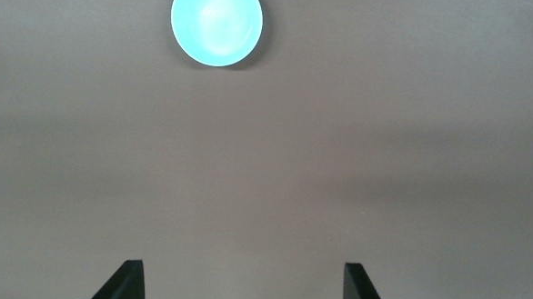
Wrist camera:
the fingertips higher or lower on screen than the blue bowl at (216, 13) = lower
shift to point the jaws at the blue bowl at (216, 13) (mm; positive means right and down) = -60, -199
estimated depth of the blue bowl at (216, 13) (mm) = 482
